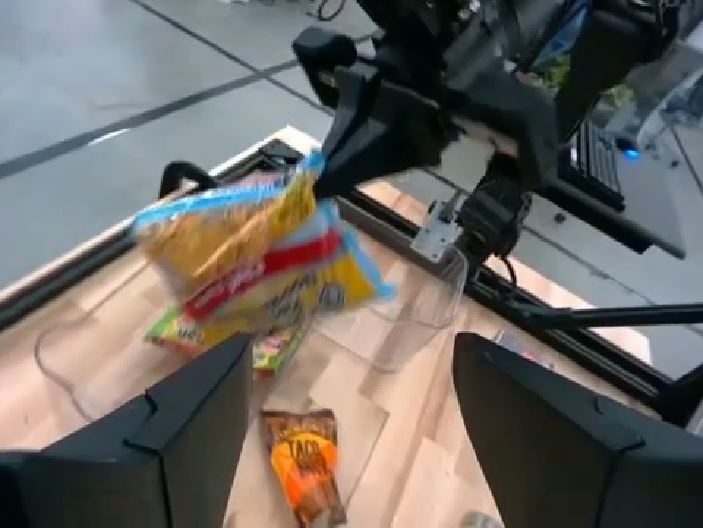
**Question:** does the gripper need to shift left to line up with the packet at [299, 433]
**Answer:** Yes.

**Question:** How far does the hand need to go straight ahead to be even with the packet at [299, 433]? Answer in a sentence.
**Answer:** Depth-wise, along the approach, the packet at [299, 433] lies in front of the fingers by 0.289 meters.

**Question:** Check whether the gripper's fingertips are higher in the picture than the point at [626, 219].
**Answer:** No.

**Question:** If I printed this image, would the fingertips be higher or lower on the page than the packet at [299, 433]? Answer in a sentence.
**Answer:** The fingertips are higher in the image.

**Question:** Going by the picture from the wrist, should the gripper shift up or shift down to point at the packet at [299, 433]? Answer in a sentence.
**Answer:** The gripper, to aim squarely at the packet at [299, 433], must move in the image down.

